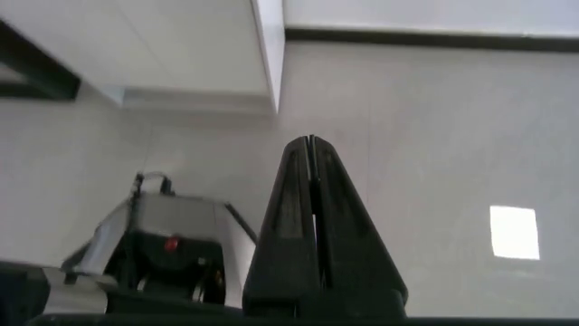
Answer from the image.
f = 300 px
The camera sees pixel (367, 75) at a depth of 43.1 inches.
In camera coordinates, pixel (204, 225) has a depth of 31.4 inches.
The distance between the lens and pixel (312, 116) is 42.3 inches.
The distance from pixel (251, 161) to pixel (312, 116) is 10.7 inches.
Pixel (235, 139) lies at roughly 42.4 inches from the camera.
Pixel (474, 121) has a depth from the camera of 42.0 inches.
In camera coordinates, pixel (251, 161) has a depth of 42.0 inches.
